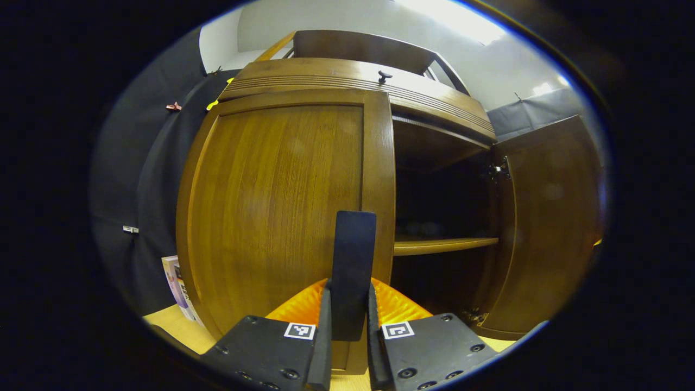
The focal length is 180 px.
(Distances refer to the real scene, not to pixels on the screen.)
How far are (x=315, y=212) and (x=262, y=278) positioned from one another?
0.348 feet

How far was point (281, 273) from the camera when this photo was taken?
0.511ft

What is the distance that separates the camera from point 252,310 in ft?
0.487

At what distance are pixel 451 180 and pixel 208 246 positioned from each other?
561mm

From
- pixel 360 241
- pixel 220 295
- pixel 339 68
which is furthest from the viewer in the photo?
pixel 339 68

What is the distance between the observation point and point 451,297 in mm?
337

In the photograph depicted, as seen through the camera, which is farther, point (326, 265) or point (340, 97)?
point (340, 97)

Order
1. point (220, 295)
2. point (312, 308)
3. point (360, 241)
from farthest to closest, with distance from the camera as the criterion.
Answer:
point (220, 295)
point (360, 241)
point (312, 308)

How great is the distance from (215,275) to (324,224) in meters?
0.170

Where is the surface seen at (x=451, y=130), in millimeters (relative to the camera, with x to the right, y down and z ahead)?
(200, -145, 261)

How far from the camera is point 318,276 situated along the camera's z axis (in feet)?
0.513

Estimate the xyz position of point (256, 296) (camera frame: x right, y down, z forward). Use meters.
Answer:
(-0.104, 0.132, 0.154)

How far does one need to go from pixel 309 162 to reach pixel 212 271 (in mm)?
201

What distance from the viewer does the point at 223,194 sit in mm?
169

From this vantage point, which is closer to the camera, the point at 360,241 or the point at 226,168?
the point at 360,241

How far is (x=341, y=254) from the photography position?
0.118m

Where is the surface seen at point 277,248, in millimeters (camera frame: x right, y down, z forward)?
(-69, 59, 159)

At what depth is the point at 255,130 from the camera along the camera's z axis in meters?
0.181

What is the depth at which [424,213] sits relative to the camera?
1.834 ft

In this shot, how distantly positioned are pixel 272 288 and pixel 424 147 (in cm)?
40.0

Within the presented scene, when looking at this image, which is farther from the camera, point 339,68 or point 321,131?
point 339,68

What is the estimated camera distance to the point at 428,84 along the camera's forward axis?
261mm

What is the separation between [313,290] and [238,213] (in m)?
0.124
